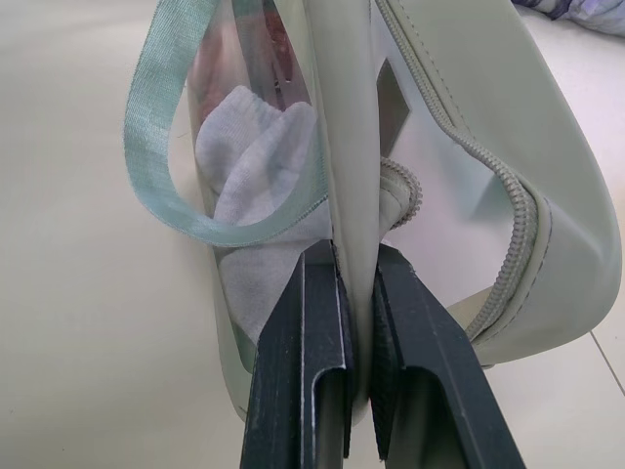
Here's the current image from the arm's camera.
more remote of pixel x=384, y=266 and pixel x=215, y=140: pixel x=215, y=140
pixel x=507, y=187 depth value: 8.6cm
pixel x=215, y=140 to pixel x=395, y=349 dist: 15.0cm
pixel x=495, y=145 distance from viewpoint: 10.1cm
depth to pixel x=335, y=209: 7.3cm
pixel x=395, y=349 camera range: 6.0cm
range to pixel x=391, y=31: 10.9cm
